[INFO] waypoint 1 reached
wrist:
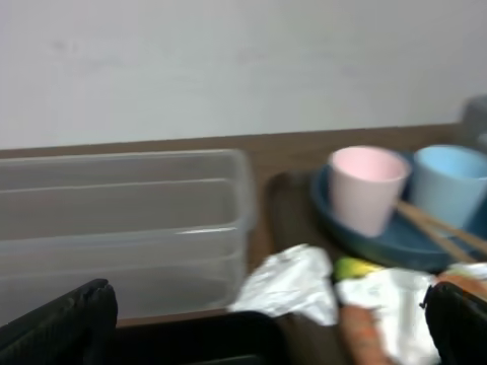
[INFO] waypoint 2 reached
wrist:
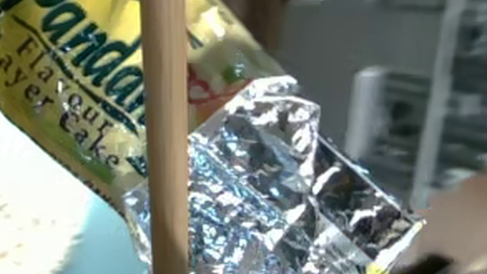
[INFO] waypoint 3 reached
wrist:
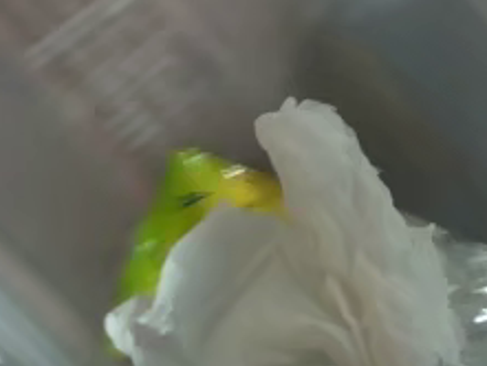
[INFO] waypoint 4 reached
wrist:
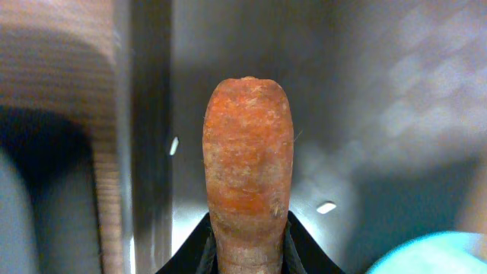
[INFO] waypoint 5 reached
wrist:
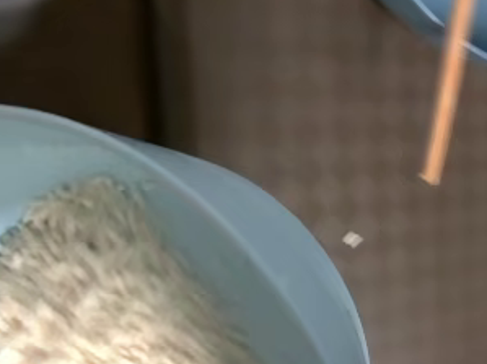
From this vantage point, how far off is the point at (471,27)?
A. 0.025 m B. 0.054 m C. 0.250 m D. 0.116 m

C

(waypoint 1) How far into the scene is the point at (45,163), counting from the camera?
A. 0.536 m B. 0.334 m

B

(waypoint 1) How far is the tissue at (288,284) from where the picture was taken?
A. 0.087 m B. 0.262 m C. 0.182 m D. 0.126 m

B

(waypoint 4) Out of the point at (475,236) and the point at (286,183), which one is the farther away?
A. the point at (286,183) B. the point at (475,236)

B

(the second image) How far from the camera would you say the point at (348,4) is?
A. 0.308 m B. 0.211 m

A

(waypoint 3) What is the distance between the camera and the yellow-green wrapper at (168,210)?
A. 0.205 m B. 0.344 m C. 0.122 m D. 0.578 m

A

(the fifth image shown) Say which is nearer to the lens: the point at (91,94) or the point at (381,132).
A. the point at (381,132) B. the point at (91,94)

B

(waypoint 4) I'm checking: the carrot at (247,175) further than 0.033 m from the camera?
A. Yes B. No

A

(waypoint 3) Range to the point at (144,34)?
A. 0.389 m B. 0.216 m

B

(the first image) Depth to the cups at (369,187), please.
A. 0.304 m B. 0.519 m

A

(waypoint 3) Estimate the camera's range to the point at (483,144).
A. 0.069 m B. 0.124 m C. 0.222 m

C

